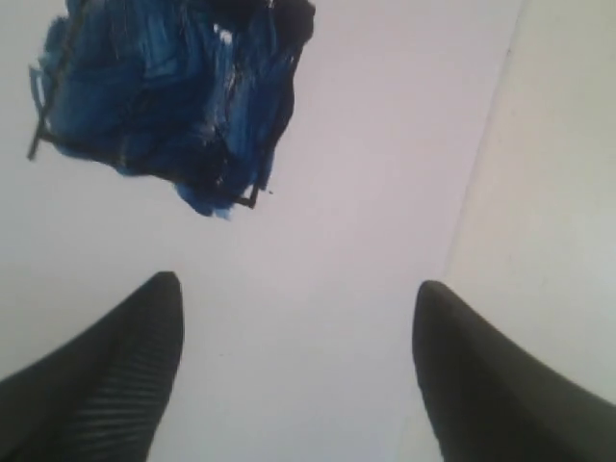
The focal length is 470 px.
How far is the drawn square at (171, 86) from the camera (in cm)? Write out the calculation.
Physical span ≈ 9.9 cm
Opposite edges: (41, 54), (291, 116)
Apparent span = sqrt((291 - 41)^2 + (116 - 54)^2) = 258 px
Distance from the camera = focal length * physical span / apparent span = 470 * 9.9 / 258 = 18.0 cm
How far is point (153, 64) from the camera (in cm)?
18.7
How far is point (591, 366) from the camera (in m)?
0.19
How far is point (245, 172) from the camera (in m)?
0.19
